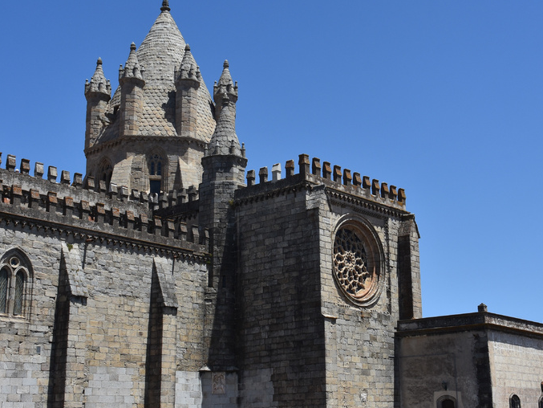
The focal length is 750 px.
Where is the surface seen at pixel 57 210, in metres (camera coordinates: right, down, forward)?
(-7.58, 0.21, 26.75)

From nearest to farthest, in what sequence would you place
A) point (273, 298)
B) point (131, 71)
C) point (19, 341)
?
point (19, 341), point (273, 298), point (131, 71)

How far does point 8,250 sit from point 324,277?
37.4ft

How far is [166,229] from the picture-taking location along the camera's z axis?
1188 inches

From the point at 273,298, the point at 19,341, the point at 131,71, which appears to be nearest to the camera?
the point at 19,341

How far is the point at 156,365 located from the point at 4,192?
827cm

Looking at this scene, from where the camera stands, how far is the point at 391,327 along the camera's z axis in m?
31.6

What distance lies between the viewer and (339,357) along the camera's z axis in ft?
94.1

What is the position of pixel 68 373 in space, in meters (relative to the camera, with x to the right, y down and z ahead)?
(-6.74, 5.62, 25.10)

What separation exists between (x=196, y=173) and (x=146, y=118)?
3892mm

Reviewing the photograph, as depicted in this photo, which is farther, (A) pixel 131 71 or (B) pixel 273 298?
(A) pixel 131 71

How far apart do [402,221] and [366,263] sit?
10.3 ft

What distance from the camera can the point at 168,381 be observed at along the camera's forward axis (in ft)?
90.9

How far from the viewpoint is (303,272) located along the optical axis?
29070 mm

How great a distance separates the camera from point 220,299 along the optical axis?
30.6 m

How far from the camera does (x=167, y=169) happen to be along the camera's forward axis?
126 feet

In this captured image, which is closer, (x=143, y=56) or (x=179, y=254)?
(x=179, y=254)

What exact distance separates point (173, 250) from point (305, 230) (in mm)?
5296

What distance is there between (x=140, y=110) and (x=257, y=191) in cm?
1122

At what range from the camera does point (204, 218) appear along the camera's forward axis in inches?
1261

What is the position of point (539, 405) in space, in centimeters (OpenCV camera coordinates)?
(1105, 829, 3052)

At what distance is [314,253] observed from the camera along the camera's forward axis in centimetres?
2890
